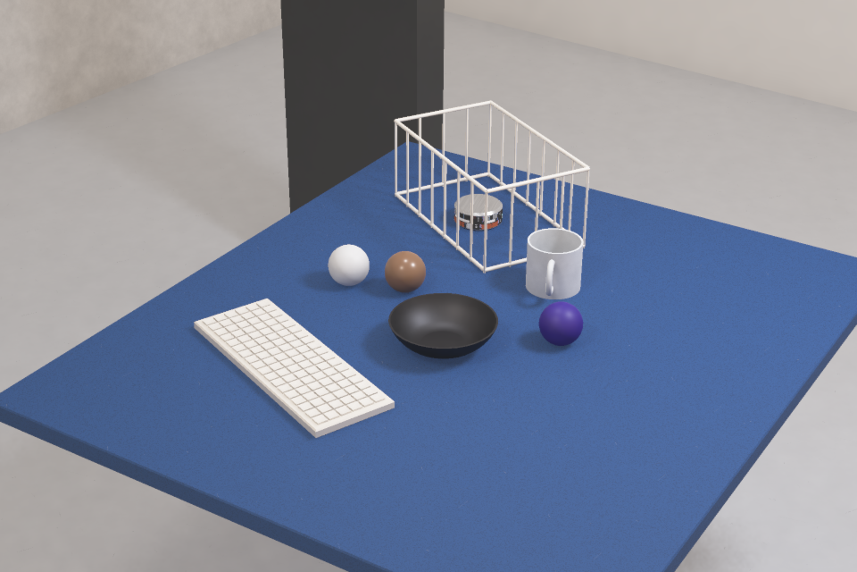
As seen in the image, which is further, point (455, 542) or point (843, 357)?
point (843, 357)

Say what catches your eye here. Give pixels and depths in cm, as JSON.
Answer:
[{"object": "mug", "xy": [553, 264], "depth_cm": 230.0}]

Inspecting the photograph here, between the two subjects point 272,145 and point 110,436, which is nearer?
point 110,436

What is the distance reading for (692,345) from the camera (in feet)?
7.296

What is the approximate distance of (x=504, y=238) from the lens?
2.531 meters

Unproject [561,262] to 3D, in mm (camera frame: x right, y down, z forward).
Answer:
(209, -37, 2312)

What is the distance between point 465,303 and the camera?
2263 mm

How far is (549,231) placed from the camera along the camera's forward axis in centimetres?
238.2

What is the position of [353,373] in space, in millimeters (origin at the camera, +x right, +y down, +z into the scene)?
(-108, 126, 2119)

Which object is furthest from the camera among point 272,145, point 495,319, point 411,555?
point 272,145

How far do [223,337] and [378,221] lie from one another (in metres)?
0.481

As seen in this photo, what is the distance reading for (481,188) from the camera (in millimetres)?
2357

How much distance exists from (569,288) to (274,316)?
0.471 metres

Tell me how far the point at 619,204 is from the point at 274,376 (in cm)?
83.3

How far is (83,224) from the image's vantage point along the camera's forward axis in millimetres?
4210

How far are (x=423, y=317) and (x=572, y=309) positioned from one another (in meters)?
0.233

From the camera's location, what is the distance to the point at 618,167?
457.6 cm

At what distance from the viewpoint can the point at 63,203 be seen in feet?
14.212
